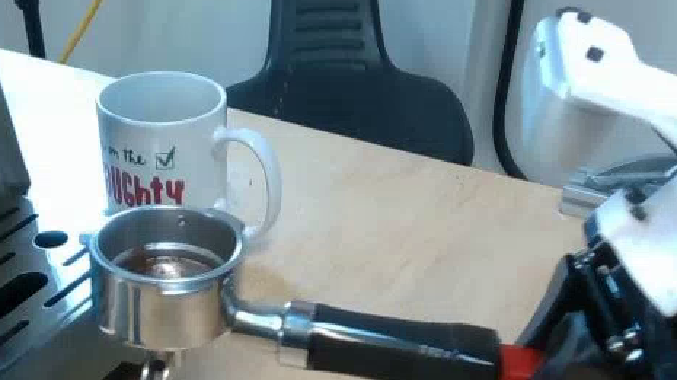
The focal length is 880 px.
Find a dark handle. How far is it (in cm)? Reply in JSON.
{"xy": [446, 360], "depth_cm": 32.7}
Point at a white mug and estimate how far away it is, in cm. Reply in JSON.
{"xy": [165, 133], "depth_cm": 51.9}
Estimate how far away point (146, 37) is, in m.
1.488
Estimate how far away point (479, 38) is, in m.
1.305
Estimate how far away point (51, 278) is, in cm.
45.3
